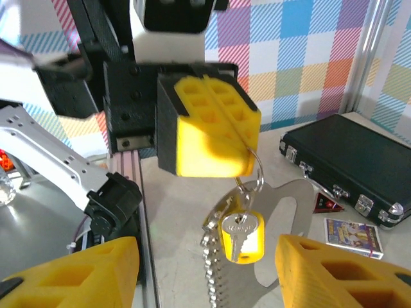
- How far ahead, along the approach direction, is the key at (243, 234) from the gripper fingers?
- 0.016 metres
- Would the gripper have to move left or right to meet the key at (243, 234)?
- Right
